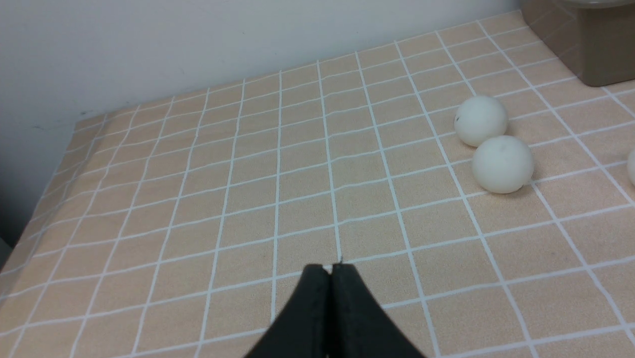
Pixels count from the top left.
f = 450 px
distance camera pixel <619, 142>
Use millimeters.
329 millimeters from the camera.
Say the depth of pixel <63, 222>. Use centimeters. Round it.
It's roughly 43 centimeters from the lens.
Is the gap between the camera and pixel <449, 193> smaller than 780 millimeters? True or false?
true
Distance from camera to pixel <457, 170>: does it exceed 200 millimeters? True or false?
true
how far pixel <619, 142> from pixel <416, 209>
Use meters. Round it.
~0.15 meters
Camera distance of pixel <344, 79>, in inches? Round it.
I'd estimate 20 inches.
